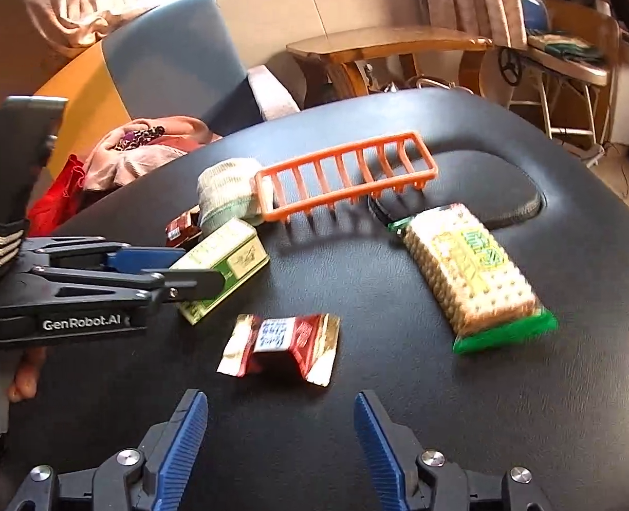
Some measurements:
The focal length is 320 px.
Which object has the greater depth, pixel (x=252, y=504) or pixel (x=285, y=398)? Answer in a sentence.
Of the two, pixel (x=252, y=504) and pixel (x=285, y=398), the farther is pixel (x=285, y=398).
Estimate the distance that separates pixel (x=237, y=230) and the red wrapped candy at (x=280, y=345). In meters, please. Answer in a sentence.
The estimated distance from the red wrapped candy at (x=280, y=345) to pixel (x=237, y=230) is 0.095 m.
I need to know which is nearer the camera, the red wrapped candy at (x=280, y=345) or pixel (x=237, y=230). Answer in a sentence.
Comparing how far the red wrapped candy at (x=280, y=345) and pixel (x=237, y=230) are from the camera, the nearer is the red wrapped candy at (x=280, y=345).
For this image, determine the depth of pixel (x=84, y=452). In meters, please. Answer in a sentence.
Pixel (x=84, y=452) appears at a camera distance of 0.143 m.
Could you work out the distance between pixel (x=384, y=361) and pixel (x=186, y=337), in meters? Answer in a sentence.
The direct distance between pixel (x=384, y=361) and pixel (x=186, y=337) works out to 0.130 m.
